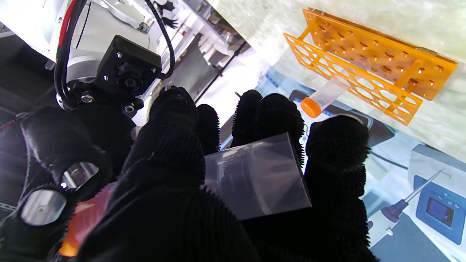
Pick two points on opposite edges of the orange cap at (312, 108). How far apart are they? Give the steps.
Actual size ≈ 3.4 cm
Opposite edges: (303, 99), (318, 115)
Size in the image = √((318 - 303)² + (115 - 99)²) = 22 px
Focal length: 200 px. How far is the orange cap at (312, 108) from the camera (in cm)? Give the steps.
Depth = focal length · actual size / size in the image = 200 · 3.4 / 22 = 30.9 cm
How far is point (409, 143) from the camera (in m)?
0.567
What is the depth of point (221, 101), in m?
1.288
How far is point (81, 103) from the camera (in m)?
0.176
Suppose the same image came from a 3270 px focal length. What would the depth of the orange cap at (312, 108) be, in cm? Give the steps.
Depth = focal length · actual size / size in the image = 3270 · 3.4 / 22 = 505.4 cm
